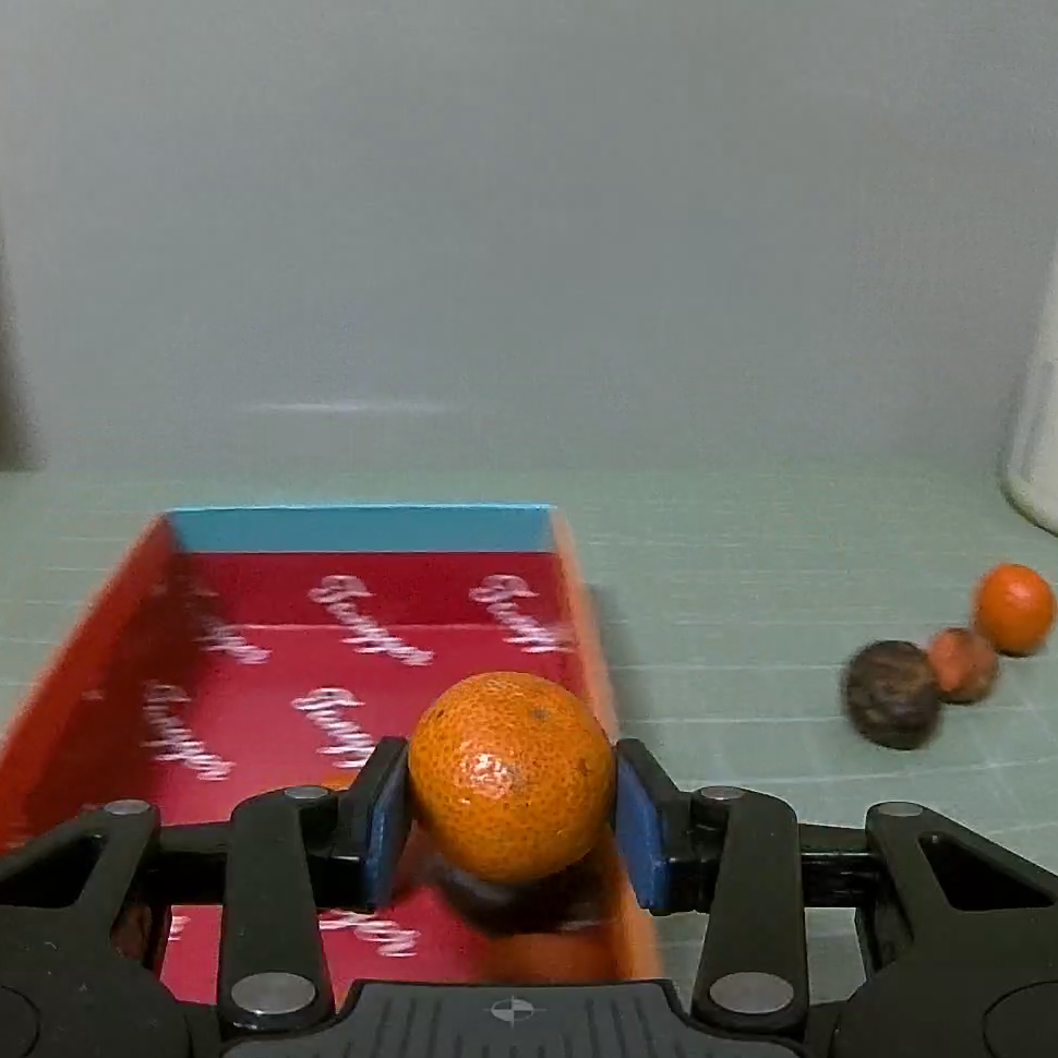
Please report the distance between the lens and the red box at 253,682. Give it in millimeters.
308

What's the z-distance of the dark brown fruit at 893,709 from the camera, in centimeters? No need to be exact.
27

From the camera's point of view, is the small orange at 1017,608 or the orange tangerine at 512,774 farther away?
small orange

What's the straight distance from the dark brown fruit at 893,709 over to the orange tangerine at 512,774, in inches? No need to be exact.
8

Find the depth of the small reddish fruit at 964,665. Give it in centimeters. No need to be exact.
29

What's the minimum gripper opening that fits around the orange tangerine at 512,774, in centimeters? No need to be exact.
3

